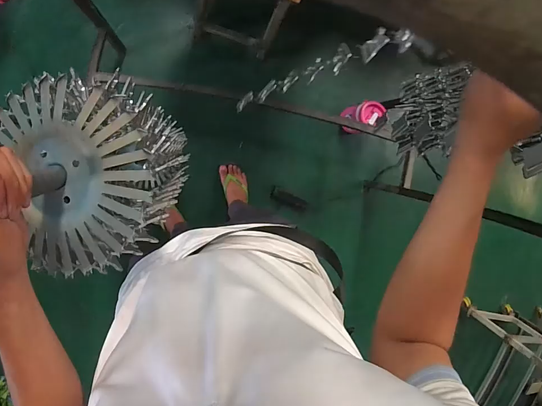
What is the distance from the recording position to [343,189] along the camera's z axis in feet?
5.254

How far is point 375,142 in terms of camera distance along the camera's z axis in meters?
1.590

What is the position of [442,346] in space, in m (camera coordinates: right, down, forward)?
(0.189, 0.143, 0.314)

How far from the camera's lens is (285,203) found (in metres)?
1.515

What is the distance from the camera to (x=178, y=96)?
128.8 cm

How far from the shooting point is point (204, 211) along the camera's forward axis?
1410mm

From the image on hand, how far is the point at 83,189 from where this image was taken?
12.21 inches

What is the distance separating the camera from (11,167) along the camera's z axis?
177mm

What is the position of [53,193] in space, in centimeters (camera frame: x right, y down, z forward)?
(-21.8, -1.4, 30.3)

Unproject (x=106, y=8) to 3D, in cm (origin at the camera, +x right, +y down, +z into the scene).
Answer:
(-93.0, -123.0, 170.8)

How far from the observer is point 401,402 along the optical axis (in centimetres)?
16.8

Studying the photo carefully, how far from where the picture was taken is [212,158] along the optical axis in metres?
1.388
